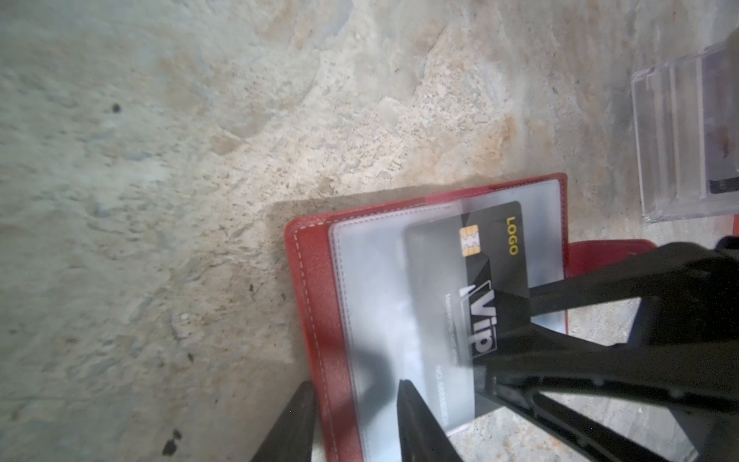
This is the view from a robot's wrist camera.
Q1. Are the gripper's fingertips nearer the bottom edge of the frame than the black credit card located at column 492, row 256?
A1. Yes.

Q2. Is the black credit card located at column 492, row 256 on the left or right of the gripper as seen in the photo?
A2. The answer is right.

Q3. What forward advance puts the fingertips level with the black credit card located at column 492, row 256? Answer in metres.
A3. 0.039 metres from the fingertips.

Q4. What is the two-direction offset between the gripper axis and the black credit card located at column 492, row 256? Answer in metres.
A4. It's 0.062 metres to the right and 0.031 metres up.

